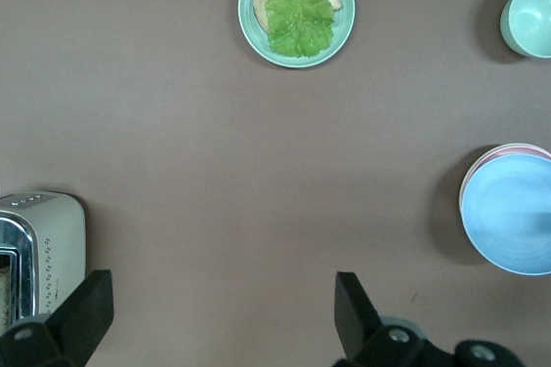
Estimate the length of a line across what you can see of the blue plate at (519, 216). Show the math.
Physical span ≈ 21.6 cm
Edges: (508, 144), (508, 270)
Span in the image = 270 − 144 = 126 px
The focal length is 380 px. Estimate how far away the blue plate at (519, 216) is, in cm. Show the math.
Distance from the camera = focal length × physical span ÷ span in the image = 380 × 21.6 ÷ 126 = 65.1 cm
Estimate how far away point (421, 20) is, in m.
0.671
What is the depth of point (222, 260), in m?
0.681
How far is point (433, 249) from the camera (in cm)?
68.8
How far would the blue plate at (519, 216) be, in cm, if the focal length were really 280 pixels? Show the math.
Distance from the camera = focal length × physical span ÷ span in the image = 280 × 21.6 ÷ 126 = 48.0 cm
